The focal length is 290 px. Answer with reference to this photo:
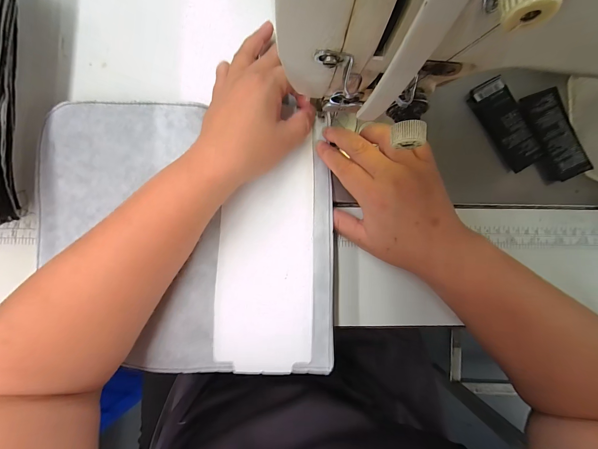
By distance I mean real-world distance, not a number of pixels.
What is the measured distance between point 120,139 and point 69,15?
5.81 inches

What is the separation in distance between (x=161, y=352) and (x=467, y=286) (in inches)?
10.43

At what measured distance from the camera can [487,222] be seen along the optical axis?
294 mm

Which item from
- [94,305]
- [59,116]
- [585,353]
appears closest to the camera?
[94,305]

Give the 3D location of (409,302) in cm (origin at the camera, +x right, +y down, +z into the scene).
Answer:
(10.8, 7.6, 28.3)

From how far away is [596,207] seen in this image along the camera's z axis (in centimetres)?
29.5

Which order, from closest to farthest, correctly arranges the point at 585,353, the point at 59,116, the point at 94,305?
the point at 94,305, the point at 585,353, the point at 59,116

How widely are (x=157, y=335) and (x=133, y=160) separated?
163 millimetres

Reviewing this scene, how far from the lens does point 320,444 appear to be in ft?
0.79

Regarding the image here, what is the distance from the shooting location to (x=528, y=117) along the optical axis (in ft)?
0.96

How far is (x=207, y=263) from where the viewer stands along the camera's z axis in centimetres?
25.8

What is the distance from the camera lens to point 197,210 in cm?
21.9

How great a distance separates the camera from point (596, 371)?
0.23 meters

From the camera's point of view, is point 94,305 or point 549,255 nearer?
point 94,305

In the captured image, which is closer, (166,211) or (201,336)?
(166,211)

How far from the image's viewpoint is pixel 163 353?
9.93 inches

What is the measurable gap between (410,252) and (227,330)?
0.17 m

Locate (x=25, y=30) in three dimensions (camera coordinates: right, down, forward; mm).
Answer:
(-269, -190, 283)

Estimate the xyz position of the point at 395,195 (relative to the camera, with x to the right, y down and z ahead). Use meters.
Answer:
(0.079, -0.023, 0.236)

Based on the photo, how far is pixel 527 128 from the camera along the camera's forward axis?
29.1 centimetres

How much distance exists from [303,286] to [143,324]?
0.14 m

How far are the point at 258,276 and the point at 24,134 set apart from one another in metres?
0.26
